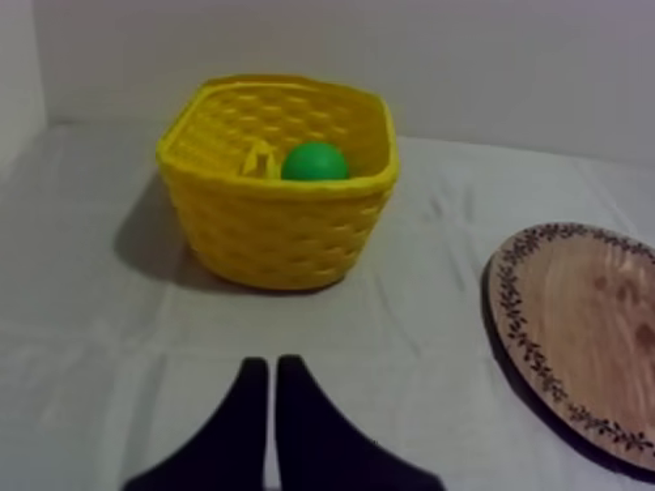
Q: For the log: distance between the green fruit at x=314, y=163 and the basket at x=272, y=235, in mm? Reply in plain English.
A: The distance of the green fruit from the basket is about 133mm.
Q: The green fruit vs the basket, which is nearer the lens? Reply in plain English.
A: When the green fruit and the basket are compared by distance to the camera, the closer is the basket.
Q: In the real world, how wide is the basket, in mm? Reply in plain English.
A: The real-world width of the basket is close to 170mm.
